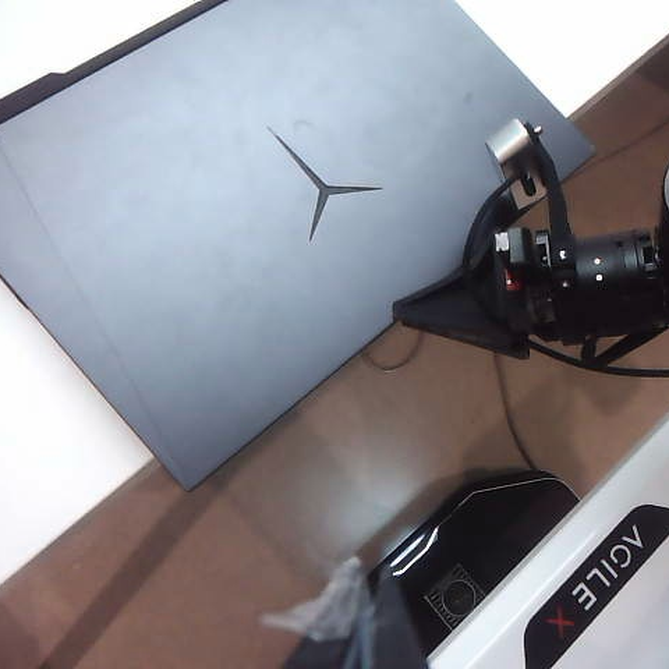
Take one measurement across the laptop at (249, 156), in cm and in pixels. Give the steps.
Real span ~ 25.8 cm
Endpoints: (145, 33), (390, 322)
Span in pixels = sqrt((390 - 145)**2 + (322 - 33)**2) = 379 px
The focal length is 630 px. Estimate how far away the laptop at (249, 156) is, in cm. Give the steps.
Distance from the camera = focal length * real span / span in pixels = 630 * 25.8 / 379 = 42.9 cm
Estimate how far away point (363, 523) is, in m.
1.111
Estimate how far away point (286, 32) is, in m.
0.447
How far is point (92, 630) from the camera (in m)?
0.994
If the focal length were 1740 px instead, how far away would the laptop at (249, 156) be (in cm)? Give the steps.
Distance from the camera = focal length * real span / span in pixels = 1740 * 25.8 / 379 = 118.4 cm
